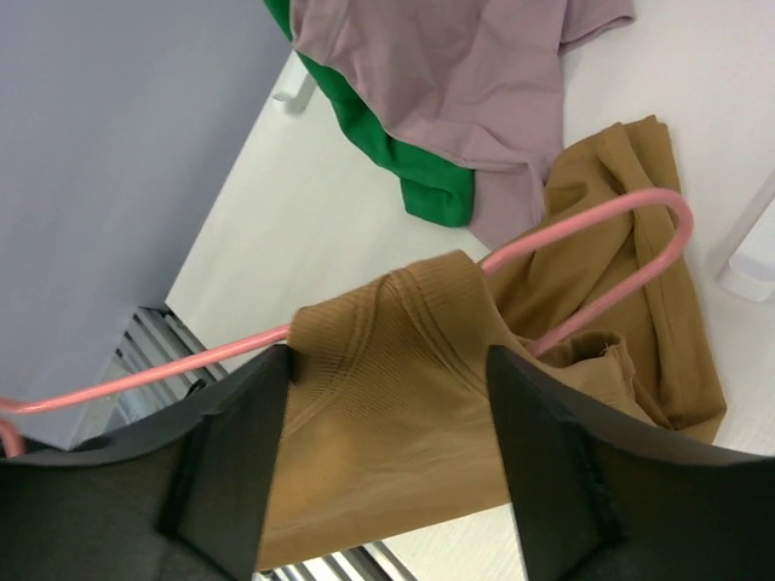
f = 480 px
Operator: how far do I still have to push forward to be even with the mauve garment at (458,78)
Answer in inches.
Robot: Approx. 13.1 inches.
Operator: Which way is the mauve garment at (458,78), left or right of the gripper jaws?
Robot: Right.
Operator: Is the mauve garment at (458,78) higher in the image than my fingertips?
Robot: Yes.
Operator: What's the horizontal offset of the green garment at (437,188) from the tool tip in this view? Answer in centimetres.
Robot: Right 4.3 centimetres.
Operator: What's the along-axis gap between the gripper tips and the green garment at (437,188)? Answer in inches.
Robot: Approx. 10.3 inches.
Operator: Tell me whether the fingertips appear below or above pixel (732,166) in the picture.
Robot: Below.
